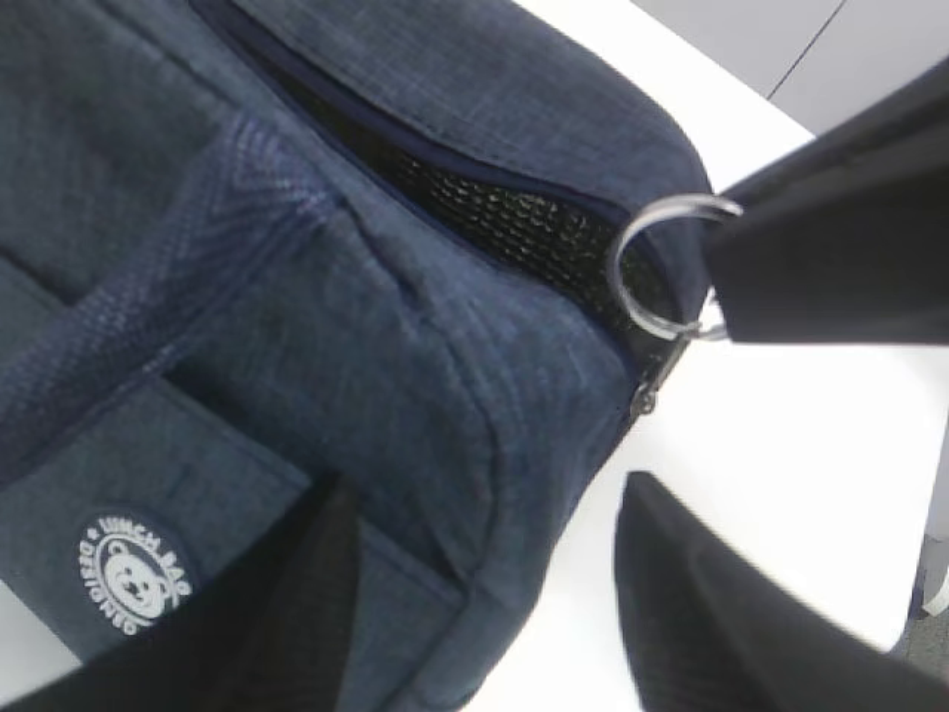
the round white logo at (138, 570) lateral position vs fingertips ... 80 mm left
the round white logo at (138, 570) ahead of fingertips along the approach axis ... 38 mm
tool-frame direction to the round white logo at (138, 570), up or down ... down
